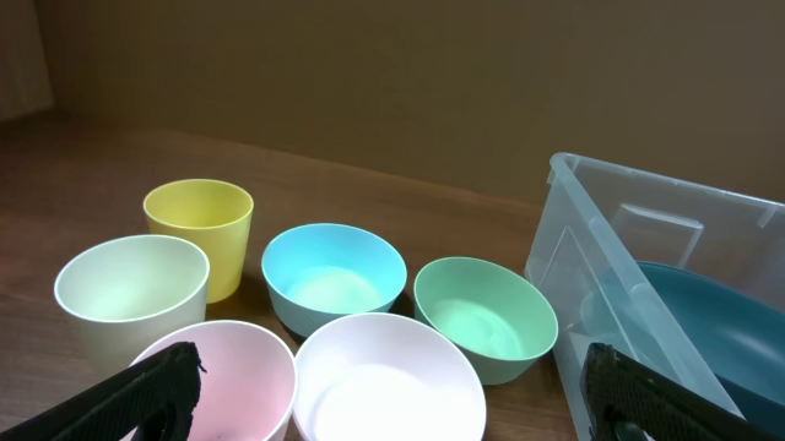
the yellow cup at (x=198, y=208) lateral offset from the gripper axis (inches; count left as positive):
+6.5
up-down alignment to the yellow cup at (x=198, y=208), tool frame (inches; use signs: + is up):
-2.6
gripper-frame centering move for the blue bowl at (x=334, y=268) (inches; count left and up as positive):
[+2.3, -5.5]
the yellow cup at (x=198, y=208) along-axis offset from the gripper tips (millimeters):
234
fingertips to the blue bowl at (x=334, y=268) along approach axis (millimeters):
257
